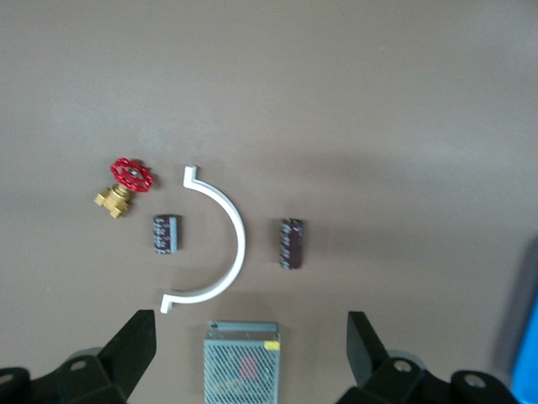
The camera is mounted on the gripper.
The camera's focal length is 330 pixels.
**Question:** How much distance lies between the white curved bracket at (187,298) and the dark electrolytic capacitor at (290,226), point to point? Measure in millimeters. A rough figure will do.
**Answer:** Around 166 mm.

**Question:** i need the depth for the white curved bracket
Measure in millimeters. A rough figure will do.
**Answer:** It's about 429 mm away.

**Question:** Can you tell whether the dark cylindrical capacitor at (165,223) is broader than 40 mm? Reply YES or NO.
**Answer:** NO

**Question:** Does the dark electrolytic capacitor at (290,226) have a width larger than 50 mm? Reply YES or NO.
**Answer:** NO

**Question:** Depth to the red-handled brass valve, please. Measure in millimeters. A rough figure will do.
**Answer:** The red-handled brass valve sits about 384 mm away.

